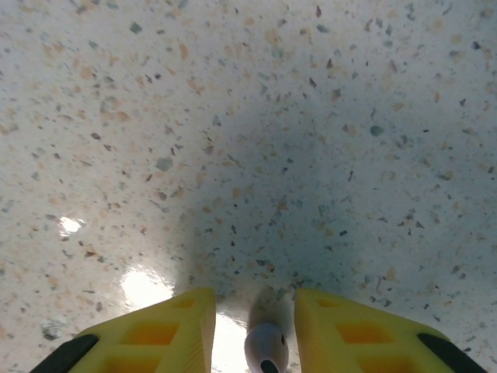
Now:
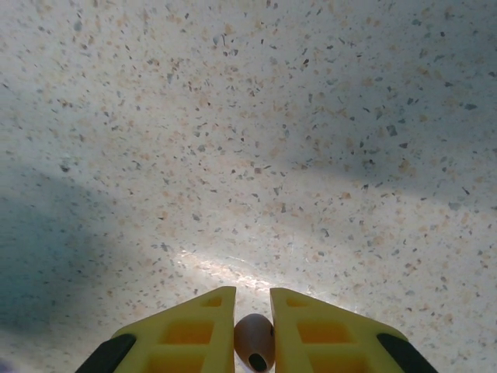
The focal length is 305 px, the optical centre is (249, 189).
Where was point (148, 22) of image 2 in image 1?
[283, 213]
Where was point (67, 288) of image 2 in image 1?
out of view
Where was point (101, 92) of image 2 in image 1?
[162, 266]
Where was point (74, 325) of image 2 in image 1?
out of view
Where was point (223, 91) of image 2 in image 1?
hidden
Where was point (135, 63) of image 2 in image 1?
[237, 254]
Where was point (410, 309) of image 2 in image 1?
out of view
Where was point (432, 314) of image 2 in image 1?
out of view
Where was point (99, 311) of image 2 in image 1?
out of view
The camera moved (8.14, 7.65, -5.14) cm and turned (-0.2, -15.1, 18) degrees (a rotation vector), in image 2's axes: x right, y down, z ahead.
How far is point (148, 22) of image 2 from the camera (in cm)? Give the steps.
Match in image 1: (283, 213)
Lens distortion: small
Without the rotation = (283, 213) rotated by (0.2, 15.1, -18) degrees = (374, 188)
Shift in x = 374 − 148 = 226 px
Pixels from centre = 374 − 249 = 125 px
Depth = (focal length × move right − pixels from centre × move ahead) / shift = (305 × 8.14 − 125 × (-5.14)) / 226 = (2482.7 − (-642.5)) / 226 = 3125.2 / 226 = 13.8 cm
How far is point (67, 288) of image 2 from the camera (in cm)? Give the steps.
Match in image 1: out of view, so can't triangulate
Depth by eye ≈ 18.9 cm
